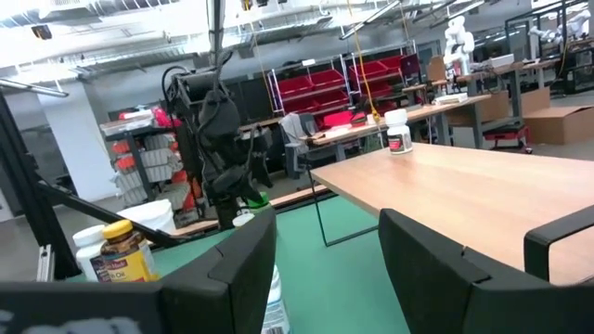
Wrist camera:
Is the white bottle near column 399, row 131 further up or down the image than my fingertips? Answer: In the image, the white bottle near column 399, row 131 appears further up.
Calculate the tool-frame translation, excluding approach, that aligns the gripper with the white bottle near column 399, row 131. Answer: The sideways and vertical offset from the gripper's axis to the white bottle near column 399, row 131 is 14.5 centimetres right and 5.4 centimetres down.
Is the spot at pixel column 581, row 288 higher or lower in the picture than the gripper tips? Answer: The spot at pixel column 581, row 288 is lower in the picture.
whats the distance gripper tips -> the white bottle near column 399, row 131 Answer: The distance separating the white bottle near column 399, row 131 from the fingertips is 39.0 centimetres.
